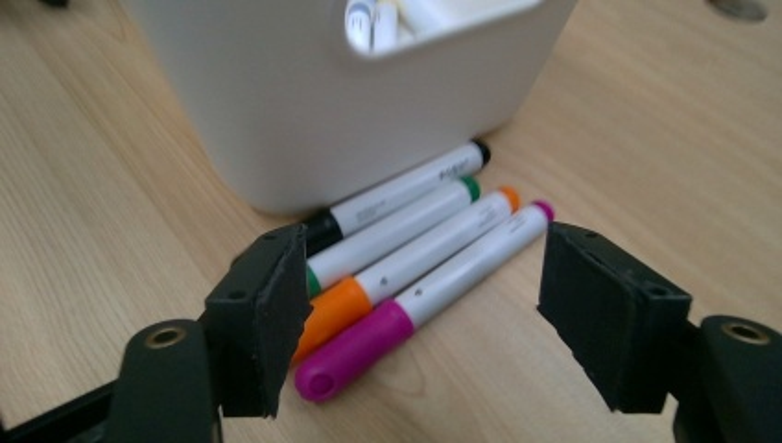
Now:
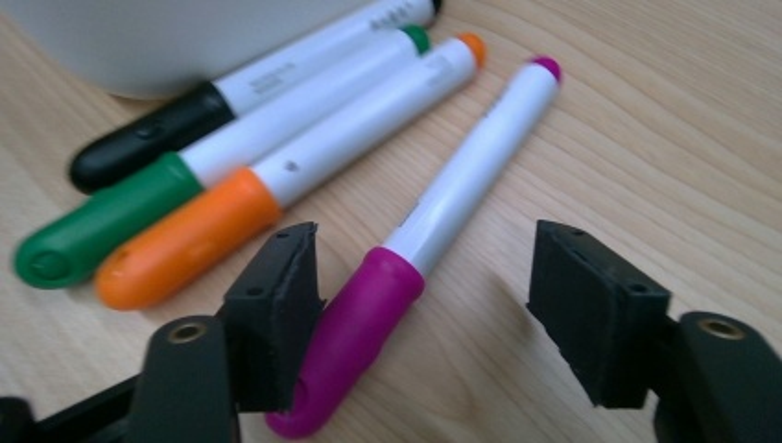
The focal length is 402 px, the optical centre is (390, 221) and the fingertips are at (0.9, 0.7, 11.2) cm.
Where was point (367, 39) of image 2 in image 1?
[437, 185]
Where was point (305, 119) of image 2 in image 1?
[392, 243]
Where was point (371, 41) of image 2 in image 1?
[439, 187]
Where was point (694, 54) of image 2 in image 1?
[671, 212]
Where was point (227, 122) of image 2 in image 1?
[339, 240]
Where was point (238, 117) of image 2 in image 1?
[346, 237]
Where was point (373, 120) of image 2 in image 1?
[438, 250]
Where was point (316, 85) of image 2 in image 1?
[400, 219]
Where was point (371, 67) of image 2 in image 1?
[438, 207]
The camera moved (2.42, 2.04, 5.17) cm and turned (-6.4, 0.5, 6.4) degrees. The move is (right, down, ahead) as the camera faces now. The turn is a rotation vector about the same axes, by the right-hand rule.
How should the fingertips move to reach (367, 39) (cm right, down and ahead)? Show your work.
Match in image 1: (437, 185)
Lens distortion: small
Corrected for the turn = (437, 185) rotated by (6.4, -0.5, -6.4) degrees = (427, 134)
Disparity in y = 134 - 39 = 95 px
Pixels from centre = 134 - 221 = -87 px
Depth = (focal length * move down - pixels from centre * move ahead) / disparity = (402 * 2.04 - (-87) * 5.17) / 95 = (820.08 - (-449.79)) / 95 = 1269.87 / 95 = 13.4 cm
Right of the camera = (x - centre x) * depth / focal length = (367 - 390) * 13.4 / 402 = -0.8 cm
Down from the camera = (y - centre y) * depth / focal length = (39 - 221) * 13.4 / 402 = -6.1 cm
Offset = (right, down, depth) - fingertips = (-0.8, -6.1, 13.4) - (0.9, 0.7, 11.2) = (-1.7, -6.8, 2.2) cm
Would the fingertips close on that exact spot? no
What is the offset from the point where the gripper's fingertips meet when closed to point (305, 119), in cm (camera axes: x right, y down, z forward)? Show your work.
Match in image 1: (392, 243)
Lens distortion: small
Corrected for the turn = (392, 243) rotated by (6.4, -0.5, -6.4) degrees = (388, 198)
Disparity in x = 388 - 305 = 83 px
Pixels from centre = 388 - 390 = -2 px
Depth = (focal length * move right - pixels from centre * move ahead) / disparity = (402 * 2.42 - (-2) * 5.17) / 83 = (972.84 - (-10.34)) / 83 = 983.18 / 83 = 11.8 cm
Right of the camera = (x - centre x) * depth / focal length = (305 - 390) * 11.8 / 402 = -2.5 cm
Down from the camera = (y - centre y) * depth / focal length = (119 - 221) * 11.8 / 402 = -3.0 cm
Offset = (right, down, depth) - fingertips = (-2.5, -3.0, 11.8) - (0.9, 0.7, 11.2) = (-3.4, -3.7, 0.6) cm
Would the fingertips close on that exact spot? no
